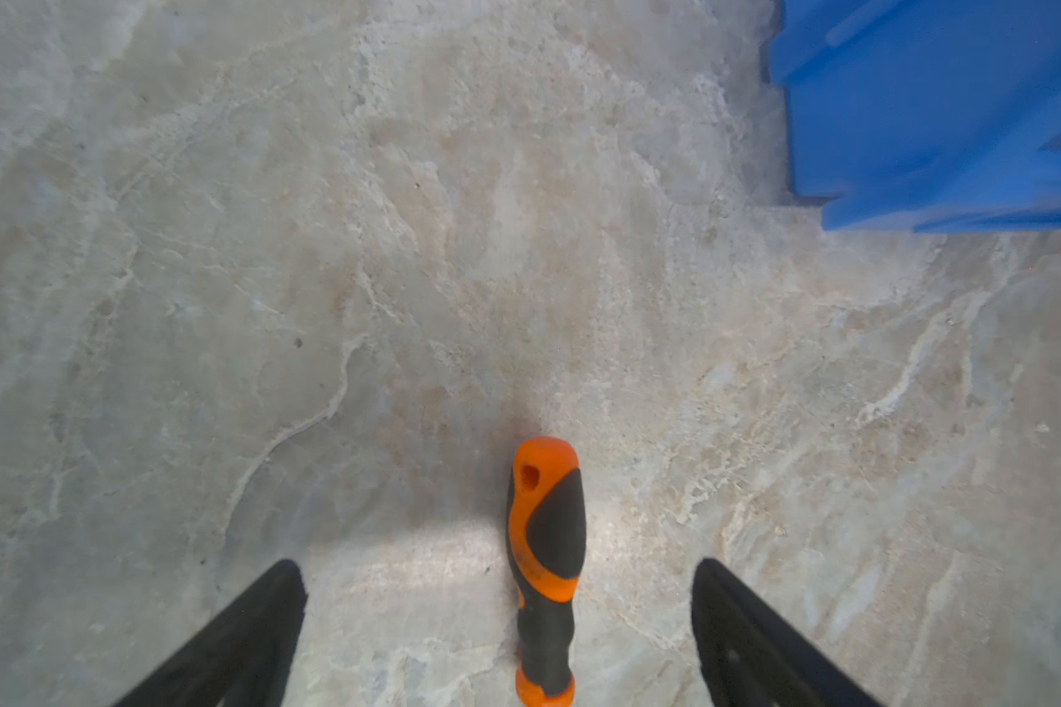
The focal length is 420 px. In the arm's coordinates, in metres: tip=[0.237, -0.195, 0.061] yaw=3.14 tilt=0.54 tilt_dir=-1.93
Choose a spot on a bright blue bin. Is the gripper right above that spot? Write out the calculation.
Bright blue bin: pixel (940, 61)
Spot straight below the gripper: (465, 503)
Gap right in the image ≈ 0.123 m
Gap up in the image ≈ 0.122 m
Image right, in the arm's axes = (cos(yaw), sin(yaw)) = (cos(3.14), sin(3.14)) = (-1.000, 0.002)
Image up, in the arm's axes = (-sin(yaw), cos(yaw)) = (-0.002, -1.000)
Move = gap right × image right + gap up × image up = 0.123 × (-1.000, 0.002) + 0.122 × (-0.002, -1.000) = (-0.123, -0.122) m
Target = tip + move = (0.237, -0.195) + (-0.123, -0.122) = (0.114, -0.317) m
Length of the move = √((-0.123)² + (-0.122)²) = 0.173 m
Lined up (within 0.02 m)? 0.173 ≥ 0.02, so no
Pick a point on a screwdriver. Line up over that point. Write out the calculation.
Screwdriver: pixel (547, 515)
Spot straight below the gripper: (465, 503)
Gap right in the image ≈ 0.021 m
Gap up in the image ≈ 0.004 m
Image right, in the arm's axes = (cos(yaw), sin(yaw)) = (cos(3.14), sin(3.14)) = (-1.000, 0.002)
Image up, in the arm's axes = (-sin(yaw), cos(yaw)) = (-0.002, -1.000)
Move = gap right × image right + gap up × image up = 0.021 × (-1.000, 0.002) + 0.004 × (-0.002, -1.000) = (-0.021, -0.004) m
Target = tip + move = (0.237, -0.195) + (-0.021, -0.004) = (0.216, -0.199) m
Length of the move = √((-0.021)² + (-0.004)²) = 0.021 m
Lined up before the move (within 0.02 m)? 0.021 ≥ 0.02, so no
